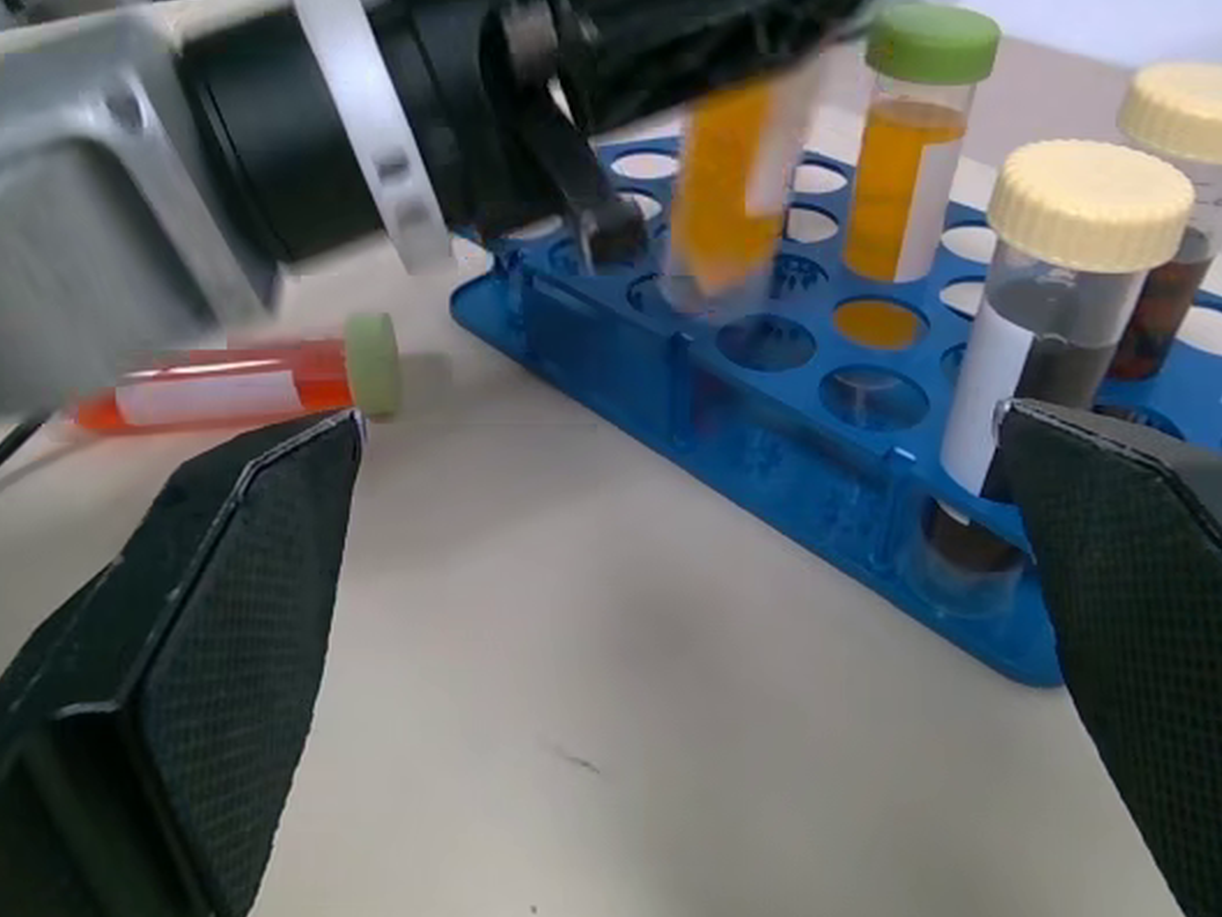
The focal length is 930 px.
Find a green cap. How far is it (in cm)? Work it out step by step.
Location: (933, 45)
Edges: (871, 35), (995, 53)
Apparent size = sqrt((995 - 871)^2 + (53 - 35)^2) = 125 px
Actual size ≈ 3.4 cm
Depth = focal length * actual size / apparent size = 930 * 3.4 / 125 = 25.3 cm
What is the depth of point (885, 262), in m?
0.28
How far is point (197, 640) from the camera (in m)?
0.06
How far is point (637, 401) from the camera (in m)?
0.28
